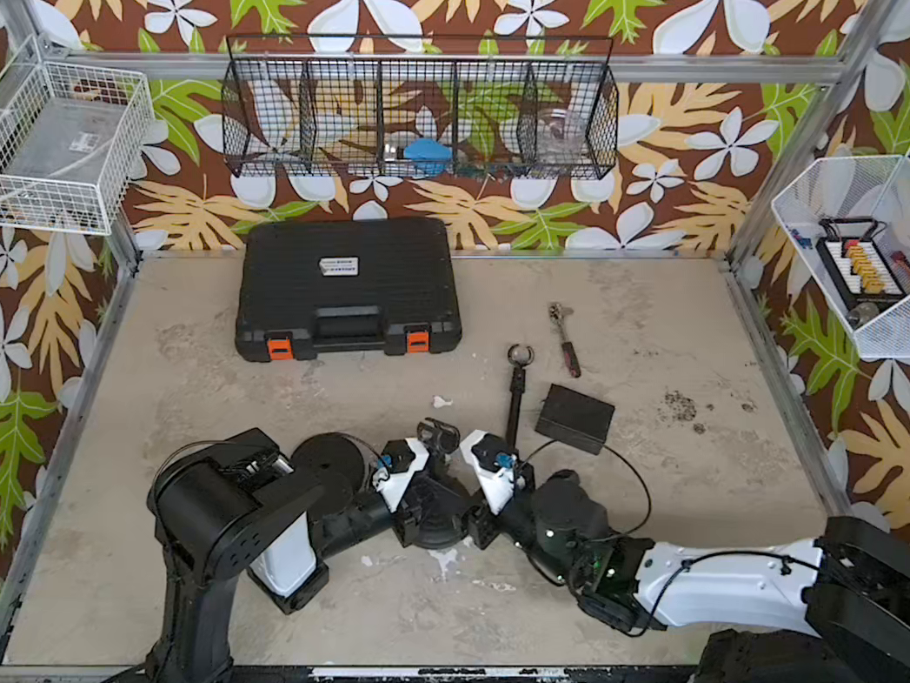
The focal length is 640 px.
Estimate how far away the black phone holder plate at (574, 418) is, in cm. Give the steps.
Real span ≈ 10.5 cm
Edges: (540, 405), (607, 431)
Apparent span = √((607 - 540)² + (431 - 405)²) = 72 px
Distance = focal length · real span / apparent span = 640 · 10.5 / 72 = 93.3 cm
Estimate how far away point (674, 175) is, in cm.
113.3
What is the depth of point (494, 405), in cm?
101.9
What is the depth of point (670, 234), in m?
1.244
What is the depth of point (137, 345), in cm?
111.5
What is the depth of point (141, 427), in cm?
100.3
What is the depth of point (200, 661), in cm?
62.1
